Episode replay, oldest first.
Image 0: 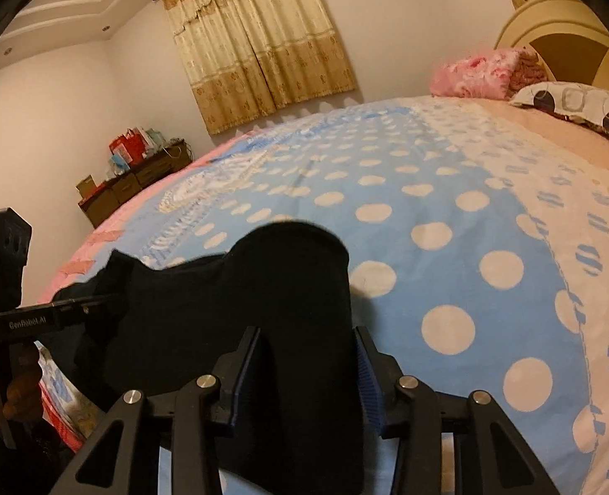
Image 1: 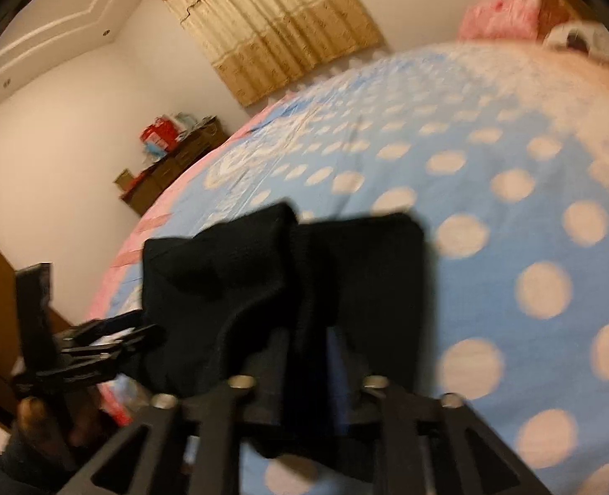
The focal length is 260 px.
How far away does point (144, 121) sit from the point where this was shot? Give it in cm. 220.9
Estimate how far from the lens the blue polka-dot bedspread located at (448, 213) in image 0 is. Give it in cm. 17.8
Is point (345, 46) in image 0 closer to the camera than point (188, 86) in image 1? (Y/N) Y.
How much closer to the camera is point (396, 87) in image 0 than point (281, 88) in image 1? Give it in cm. 29.9
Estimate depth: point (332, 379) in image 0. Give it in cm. 9.4
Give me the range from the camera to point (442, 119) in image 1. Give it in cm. 21.6
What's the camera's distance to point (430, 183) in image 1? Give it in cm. 16.1
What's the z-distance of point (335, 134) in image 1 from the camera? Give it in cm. 34.4
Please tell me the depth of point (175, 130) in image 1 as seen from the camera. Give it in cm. 231.0
